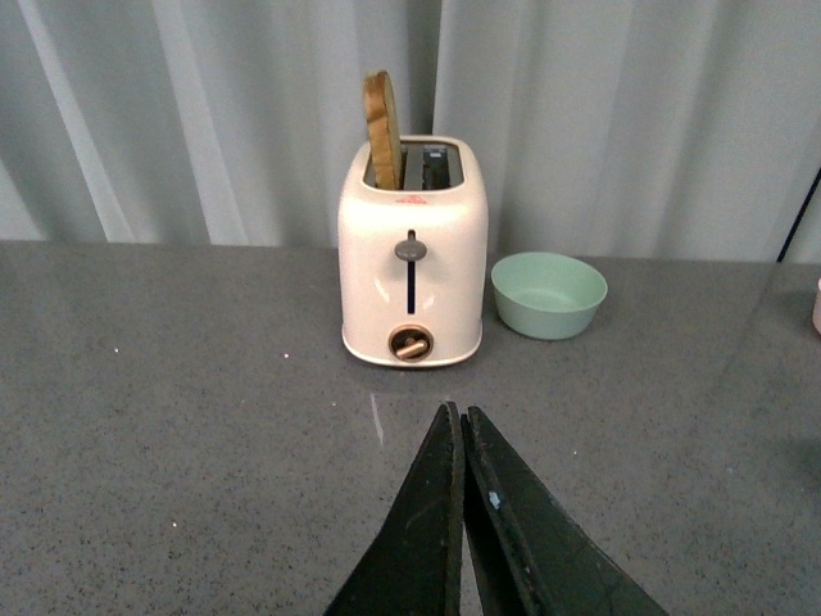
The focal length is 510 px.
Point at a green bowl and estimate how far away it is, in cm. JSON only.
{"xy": [548, 297], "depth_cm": 59.5}
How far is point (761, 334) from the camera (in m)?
0.548
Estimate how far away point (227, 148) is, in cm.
60.7
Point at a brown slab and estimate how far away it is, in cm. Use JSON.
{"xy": [382, 119], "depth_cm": 42.9}
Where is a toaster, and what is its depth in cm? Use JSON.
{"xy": [412, 270], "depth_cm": 41.0}
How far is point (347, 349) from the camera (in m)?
0.513
